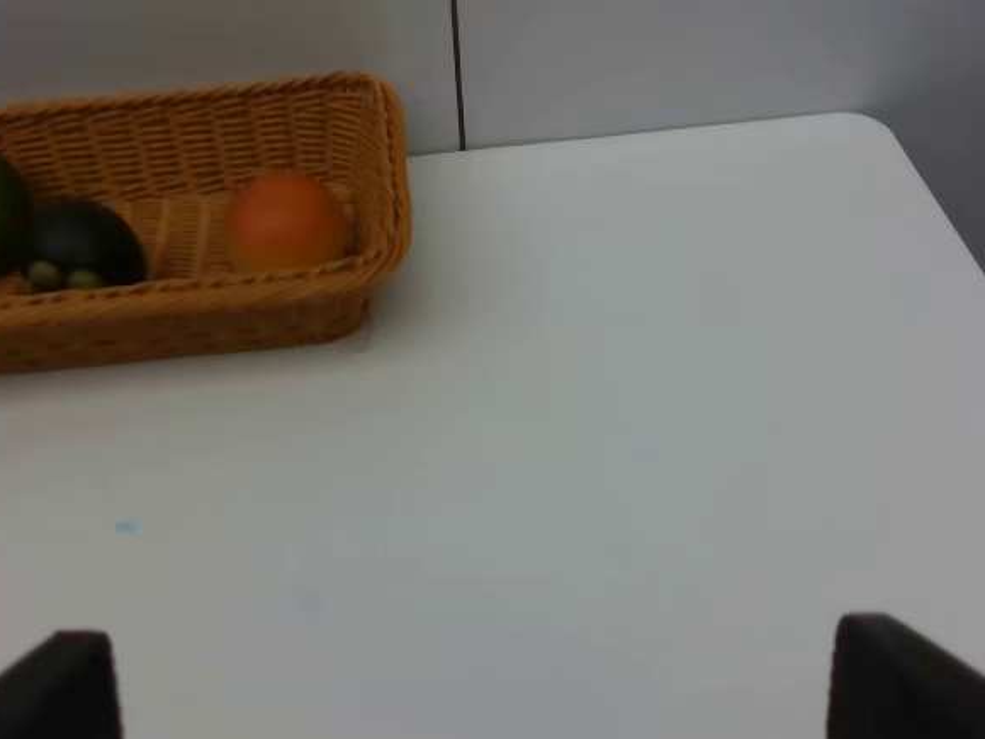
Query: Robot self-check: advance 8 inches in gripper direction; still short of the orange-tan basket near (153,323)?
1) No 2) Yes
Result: 2
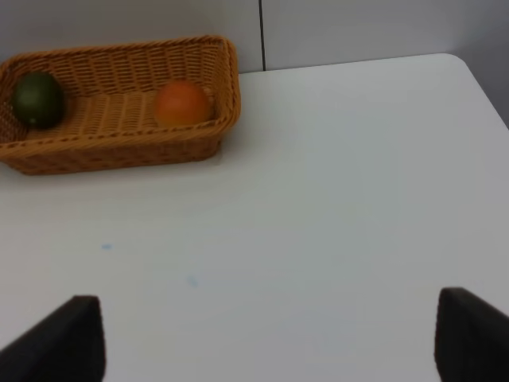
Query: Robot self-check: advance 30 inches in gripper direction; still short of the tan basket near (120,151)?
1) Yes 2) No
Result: 2
